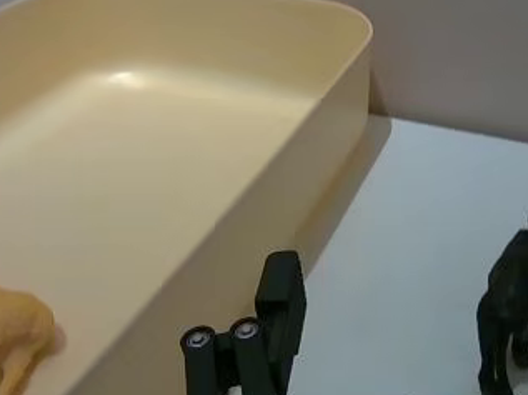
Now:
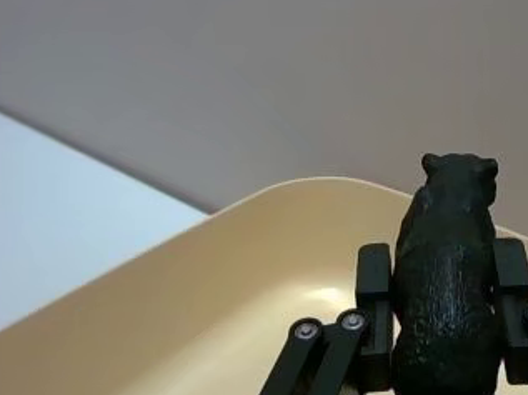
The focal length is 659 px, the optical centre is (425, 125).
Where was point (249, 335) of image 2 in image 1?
[64, 112]
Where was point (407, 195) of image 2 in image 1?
out of view
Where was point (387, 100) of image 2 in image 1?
out of view
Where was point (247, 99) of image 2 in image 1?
out of view
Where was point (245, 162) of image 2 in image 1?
out of view
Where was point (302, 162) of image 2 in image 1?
out of view
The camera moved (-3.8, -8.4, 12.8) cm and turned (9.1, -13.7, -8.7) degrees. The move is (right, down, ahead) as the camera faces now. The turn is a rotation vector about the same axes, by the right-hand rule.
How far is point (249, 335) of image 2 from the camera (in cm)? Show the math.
Match in image 1: (64, 112)
Lens distortion: small
With the camera's turn undone = (64, 112) rotated by (-9.1, 13.7, 8.7) degrees = (245, 175)
Disparity in y = 175 − 335 = -160 px
Pixels from centre = 175 − 125 = 50 px
Depth = (focal length × move down − pixels from centre × move ahead) / disparity = (659 × (-8.4) − 50 × 12.8) / (-160) = (-5535.6 − 640) / (-160) = -6175.6 / (-160) = 38.6 cm
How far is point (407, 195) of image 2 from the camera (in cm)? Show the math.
Match in image 1: out of view, so can't triangulate
Depth ≈ 38.0 cm
